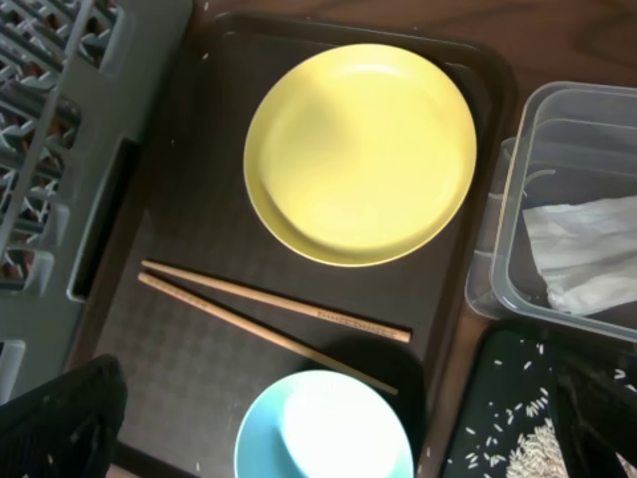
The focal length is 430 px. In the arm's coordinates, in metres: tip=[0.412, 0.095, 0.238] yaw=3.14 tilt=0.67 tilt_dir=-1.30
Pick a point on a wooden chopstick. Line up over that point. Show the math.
Wooden chopstick: at (354, 323)
Going straight down, the gripper lands at: (399, 349)
Error right in the image ≈ -0.034 m
Error up in the image ≈ 0.020 m
Image right, in the arm's axes = (cos(yaw), sin(yaw)) = (cos(3.14), sin(3.14)) = (-1.000, 0.002)
Image up, in the arm's axes = (-sin(yaw), cos(yaw)) = (-0.002, -1.000)
Move = error right * image right + error up * image up = -0.034 * (-1.000, 0.002) + 0.020 * (-0.002, -1.000) = (0.034, -0.020) m
New position = tip + move = (0.412, 0.095) + (0.034, -0.020) = (0.446, 0.075) m
Length of the move = sqrt(0.034^2 + (-0.020)^2) = 0.039 m
Lined up before the move (within 0.02 m)? 0.039 >= 0.02, so no
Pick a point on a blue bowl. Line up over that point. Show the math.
Blue bowl: at (323, 429)
Going straight down, the gripper lands at: (399, 349)
Error right in the image ≈ -0.057 m
Error up in the image ≈ -0.058 m
Image right, in the arm's axes = (cos(yaw), sin(yaw)) = (cos(3.14), sin(3.14)) = (-1.000, 0.002)
Image up, in the arm's axes = (-sin(yaw), cos(yaw)) = (-0.002, -1.000)
Move = error right * image right + error up * image up = -0.057 * (-1.000, 0.002) + (-0.058) * (-0.002, -1.000) = (0.057, 0.058) m
New position = tip + move = (0.412, 0.095) + (0.057, 0.058) = (0.469, 0.153) m
Length of the move = sqrt(0.057^2 + 0.058^2) = 0.081 m
Lined up before the move (within 0.02 m)? 0.081 >= 0.02, so no
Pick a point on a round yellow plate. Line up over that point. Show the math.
Round yellow plate: at (360, 148)
Going straight down, the gripper lands at: (399, 349)
Error right in the image ≈ -0.027 m
Error up in the image ≈ 0.163 m
Image right, in the arm's axes = (cos(yaw), sin(yaw)) = (cos(3.14), sin(3.14)) = (-1.000, 0.002)
Image up, in the arm's axes = (-sin(yaw), cos(yaw)) = (-0.002, -1.000)
Move = error right * image right + error up * image up = -0.027 * (-1.000, 0.002) + 0.163 * (-0.002, -1.000) = (0.027, -0.163) m
New position = tip + move = (0.412, 0.095) + (0.027, -0.163) = (0.439, -0.068) m
Length of the move = sqrt(0.027^2 + (-0.163)^2) = 0.165 m
Lined up before the move (within 0.02 m)? 0.165 >= 0.02, so no
